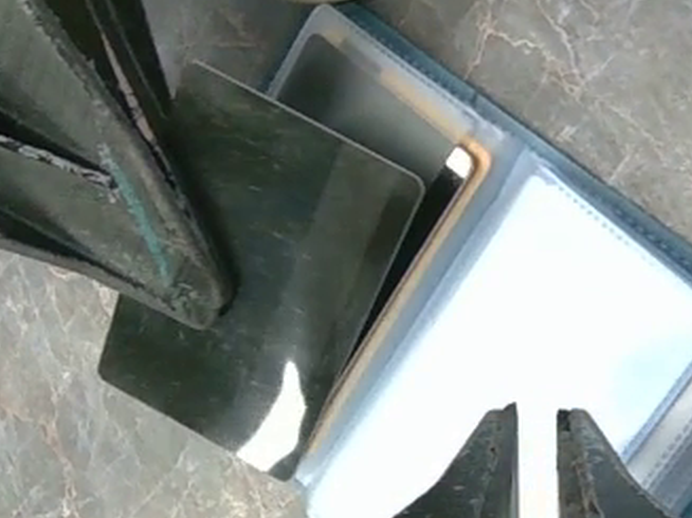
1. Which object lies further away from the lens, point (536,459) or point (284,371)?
point (284,371)
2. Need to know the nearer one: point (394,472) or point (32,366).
point (394,472)
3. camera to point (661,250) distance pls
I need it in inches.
6.8 in
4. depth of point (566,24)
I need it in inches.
7.7 in
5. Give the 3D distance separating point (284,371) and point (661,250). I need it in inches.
3.5 in
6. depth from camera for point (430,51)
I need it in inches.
8.6 in
